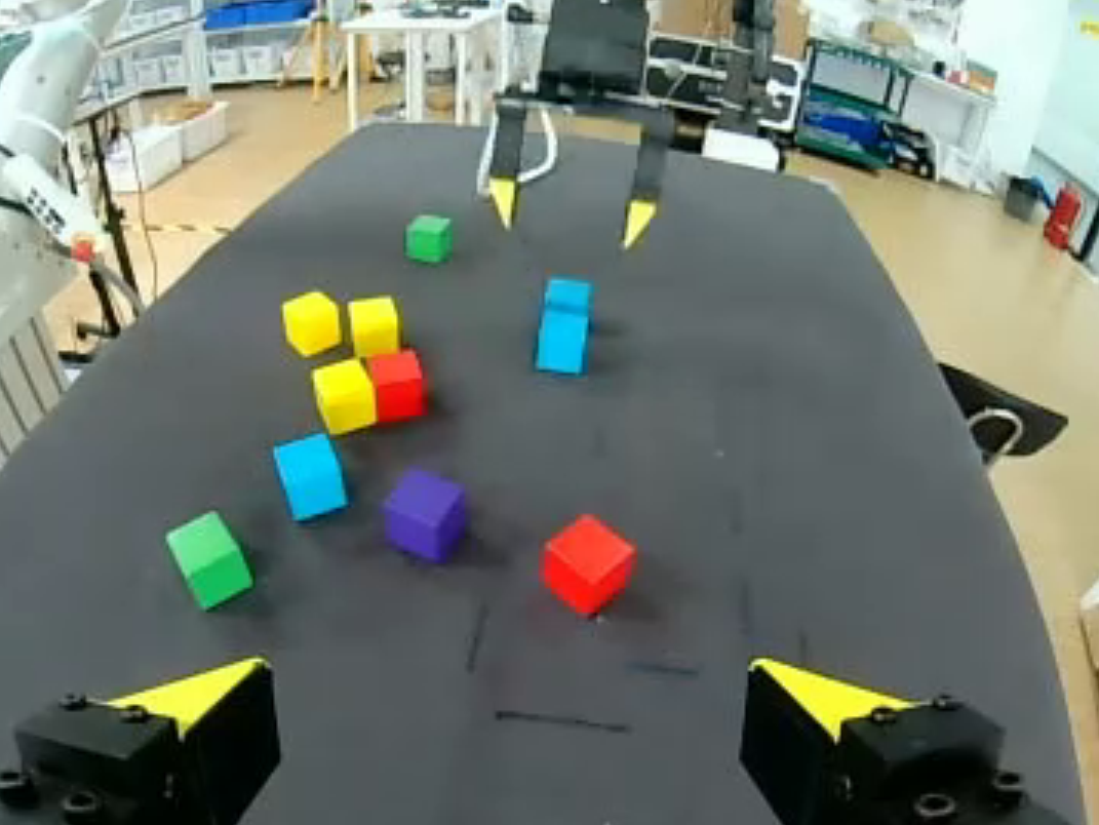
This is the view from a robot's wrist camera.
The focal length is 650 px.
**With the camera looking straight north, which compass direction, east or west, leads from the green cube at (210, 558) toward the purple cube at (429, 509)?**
east

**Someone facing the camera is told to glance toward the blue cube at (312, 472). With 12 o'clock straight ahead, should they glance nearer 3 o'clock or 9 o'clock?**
3 o'clock

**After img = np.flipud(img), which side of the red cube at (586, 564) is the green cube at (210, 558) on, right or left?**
left

